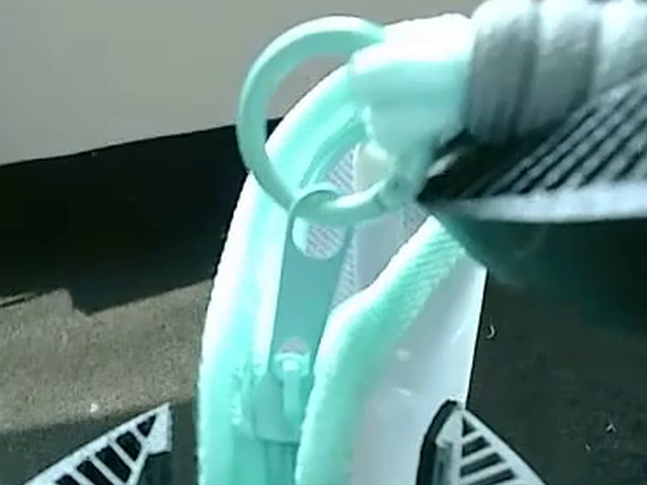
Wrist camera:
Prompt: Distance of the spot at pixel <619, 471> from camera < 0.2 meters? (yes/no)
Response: no

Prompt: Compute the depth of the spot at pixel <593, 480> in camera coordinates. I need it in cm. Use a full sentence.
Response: The camera is separated from the spot at pixel <593, 480> by 33.7 centimeters.

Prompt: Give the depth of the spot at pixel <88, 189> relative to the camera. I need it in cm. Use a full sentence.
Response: The distance from the camera to the spot at pixel <88, 189> is 42.1 centimeters.

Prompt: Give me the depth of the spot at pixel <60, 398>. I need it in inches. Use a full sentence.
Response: From where the picture was taken, the spot at pixel <60, 398> is about 13.1 inches away.

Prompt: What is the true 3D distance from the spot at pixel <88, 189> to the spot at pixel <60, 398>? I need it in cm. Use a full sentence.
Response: Going straight from the spot at pixel <88, 189> to the spot at pixel <60, 398> covers 13.2 centimeters.

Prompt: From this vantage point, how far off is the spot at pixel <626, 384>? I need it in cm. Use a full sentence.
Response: Relative to the camera, the spot at pixel <626, 384> sits at a depth of 37.1 centimeters.

